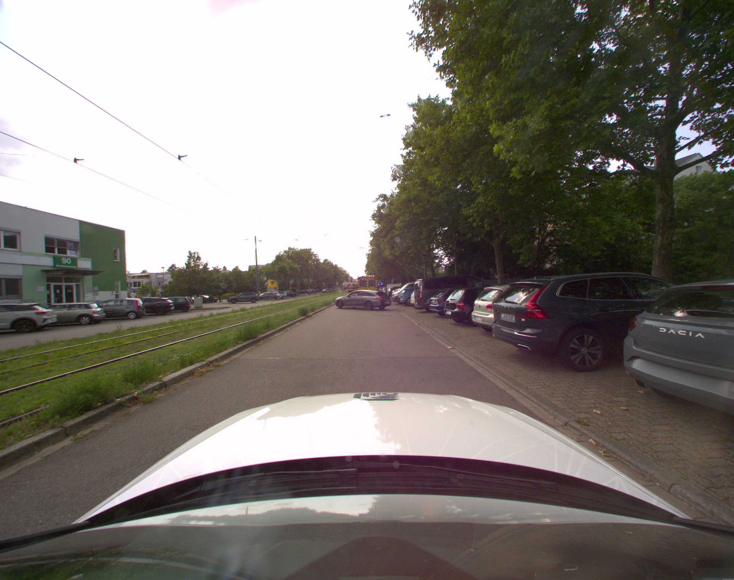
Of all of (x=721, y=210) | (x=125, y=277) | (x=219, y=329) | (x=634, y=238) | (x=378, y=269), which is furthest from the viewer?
(x=378, y=269)

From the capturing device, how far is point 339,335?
9.08 m

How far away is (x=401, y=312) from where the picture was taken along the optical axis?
17.6 meters

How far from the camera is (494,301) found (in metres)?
6.00

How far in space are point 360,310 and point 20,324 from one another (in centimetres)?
1802

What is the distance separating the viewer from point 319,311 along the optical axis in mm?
18071

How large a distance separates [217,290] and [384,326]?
4200 centimetres

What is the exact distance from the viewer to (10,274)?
2249 cm

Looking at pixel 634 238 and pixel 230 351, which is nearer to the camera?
pixel 230 351

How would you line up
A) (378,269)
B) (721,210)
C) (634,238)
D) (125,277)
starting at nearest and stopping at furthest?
1. (634,238)
2. (721,210)
3. (125,277)
4. (378,269)

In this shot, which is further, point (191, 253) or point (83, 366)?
point (191, 253)

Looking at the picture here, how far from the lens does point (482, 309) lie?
321 inches

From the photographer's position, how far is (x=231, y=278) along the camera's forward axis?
49957 mm

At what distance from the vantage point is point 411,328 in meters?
10.6

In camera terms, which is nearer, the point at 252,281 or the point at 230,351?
the point at 230,351

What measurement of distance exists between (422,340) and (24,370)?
29.5ft

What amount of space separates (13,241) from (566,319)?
135ft

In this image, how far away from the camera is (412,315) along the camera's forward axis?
1568 cm

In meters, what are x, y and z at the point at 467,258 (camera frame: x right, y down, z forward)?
(12.48, -3.88, 36.05)

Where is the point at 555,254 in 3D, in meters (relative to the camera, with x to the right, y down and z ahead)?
(17.06, -3.13, 25.54)

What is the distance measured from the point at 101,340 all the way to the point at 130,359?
4106 millimetres

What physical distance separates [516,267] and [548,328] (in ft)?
81.2

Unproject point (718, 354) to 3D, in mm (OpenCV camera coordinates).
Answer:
(3148, 596, 2499)
